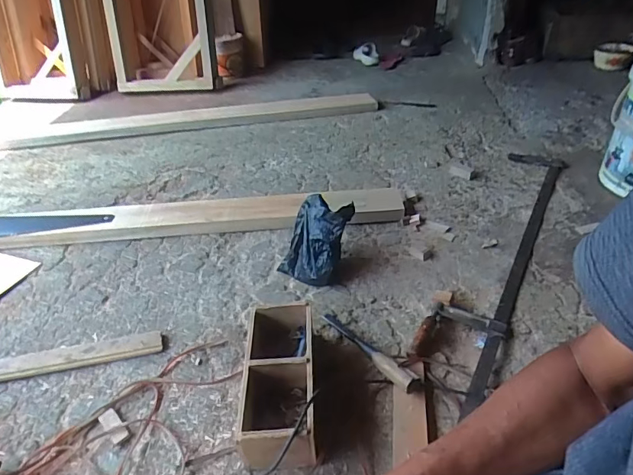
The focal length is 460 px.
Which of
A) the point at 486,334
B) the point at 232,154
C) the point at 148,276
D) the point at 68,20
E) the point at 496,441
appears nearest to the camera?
the point at 496,441

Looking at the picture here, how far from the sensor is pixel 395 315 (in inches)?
41.70

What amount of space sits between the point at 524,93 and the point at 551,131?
1.457 ft

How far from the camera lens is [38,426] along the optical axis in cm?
87.6

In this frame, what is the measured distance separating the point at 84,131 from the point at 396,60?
1.687 m

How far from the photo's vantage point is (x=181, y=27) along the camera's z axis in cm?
222.9

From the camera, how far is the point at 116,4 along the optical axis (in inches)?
85.45

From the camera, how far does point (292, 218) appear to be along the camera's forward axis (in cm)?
131.7

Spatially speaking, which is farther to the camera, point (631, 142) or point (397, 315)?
point (631, 142)

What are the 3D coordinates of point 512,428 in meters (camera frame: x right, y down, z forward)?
(0.171, 0.167, 0.399)

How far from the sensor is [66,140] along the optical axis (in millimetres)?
1829

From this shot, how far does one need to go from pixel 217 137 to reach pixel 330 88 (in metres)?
0.743

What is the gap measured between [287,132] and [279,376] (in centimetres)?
116.9

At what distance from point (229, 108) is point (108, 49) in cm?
72.2

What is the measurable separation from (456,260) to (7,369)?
3.457ft

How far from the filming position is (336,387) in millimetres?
892

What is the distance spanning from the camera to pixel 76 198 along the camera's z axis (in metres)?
1.495

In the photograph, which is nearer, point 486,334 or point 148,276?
point 486,334

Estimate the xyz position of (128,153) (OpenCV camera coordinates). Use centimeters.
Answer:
(-70.3, -31.3, 171.4)

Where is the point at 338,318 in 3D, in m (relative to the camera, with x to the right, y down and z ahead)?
(0.051, 0.186, 1.045)

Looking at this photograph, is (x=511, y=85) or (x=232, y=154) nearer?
(x=232, y=154)

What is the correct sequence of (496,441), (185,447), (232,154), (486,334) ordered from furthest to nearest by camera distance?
(232,154) → (486,334) → (185,447) → (496,441)

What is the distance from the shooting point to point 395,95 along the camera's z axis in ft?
6.955
